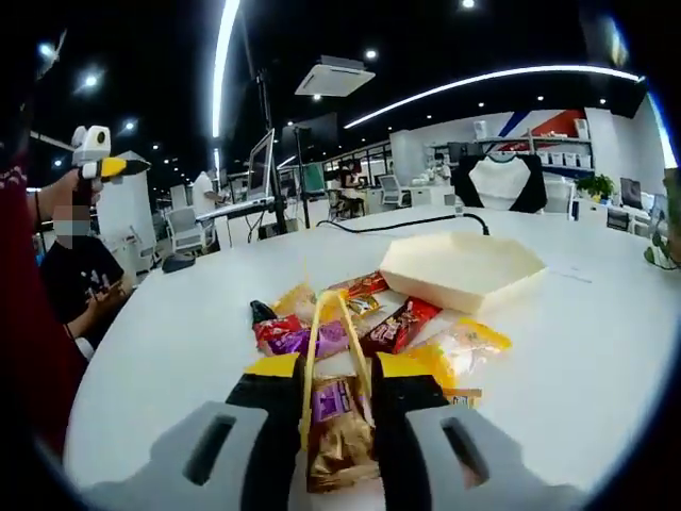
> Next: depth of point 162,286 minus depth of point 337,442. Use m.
0.274
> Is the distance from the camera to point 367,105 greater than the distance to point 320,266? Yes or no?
Yes
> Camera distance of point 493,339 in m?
0.120
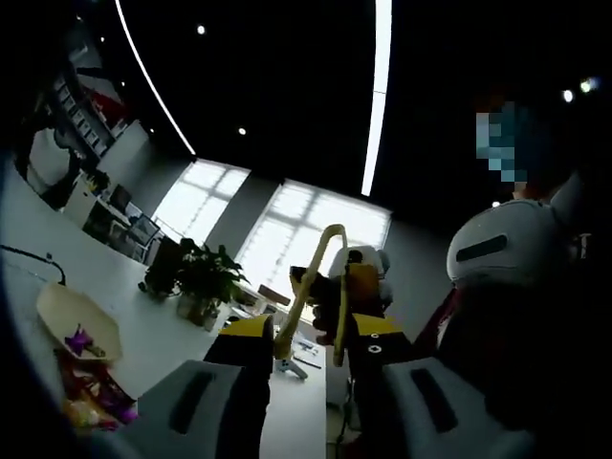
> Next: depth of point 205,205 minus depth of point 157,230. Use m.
0.922
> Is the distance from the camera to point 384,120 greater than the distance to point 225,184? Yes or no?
No
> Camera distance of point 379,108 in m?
1.370
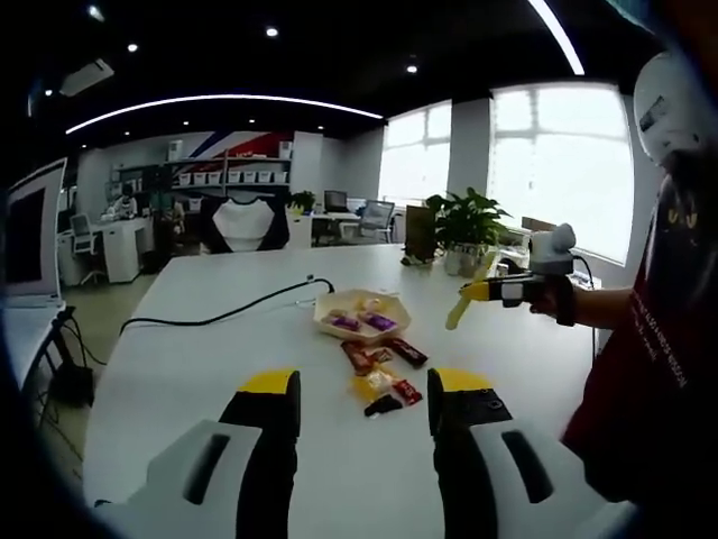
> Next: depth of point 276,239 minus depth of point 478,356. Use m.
0.717
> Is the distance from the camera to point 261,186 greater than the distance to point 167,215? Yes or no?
Yes
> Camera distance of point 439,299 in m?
0.668
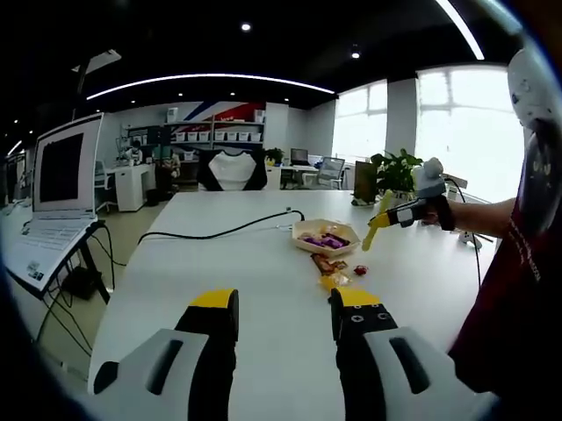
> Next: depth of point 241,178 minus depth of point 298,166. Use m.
-2.109
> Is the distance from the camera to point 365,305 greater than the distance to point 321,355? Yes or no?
No
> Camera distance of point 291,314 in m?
0.272
